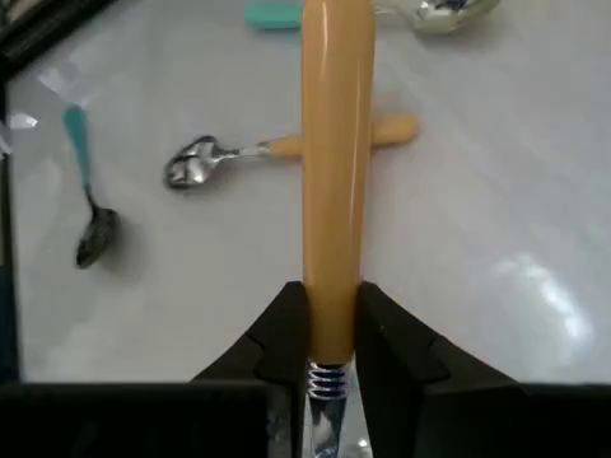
Compared to the surface at <570, 195>, how much farther from the lens is the surface at <205, 322>? Answer in centimetres. Round it. Approx. 5 cm
Is it more than 43 cm from the camera to the surface at <288, 136>? Reply YES or NO. NO
The surface at <484, 37> and the surface at <358, 126>: which one is nearer to the camera? The surface at <358, 126>
What distance separates the surface at <458, 279> from the camera? Answer in centimetres. Round it. Approx. 22 cm
